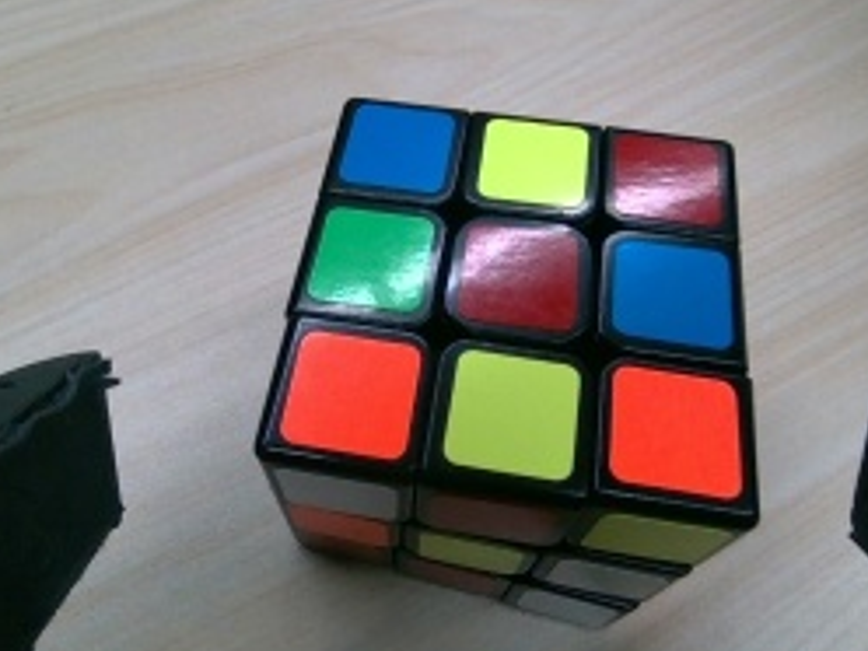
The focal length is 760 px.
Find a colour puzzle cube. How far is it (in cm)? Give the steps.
Pixel: (505, 432)
Endpoints: (286, 339), (745, 394)
Apparent size = √((745 − 286)² + (394 − 339)²) = 462 px
Physical size ≈ 5.4 cm
Distance from the camera = focal length × physical size ÷ apparent size = 760 × 5.4 ÷ 462 = 8.9 cm
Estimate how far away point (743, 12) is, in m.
0.204
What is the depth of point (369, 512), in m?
0.098
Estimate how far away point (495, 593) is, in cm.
12.7
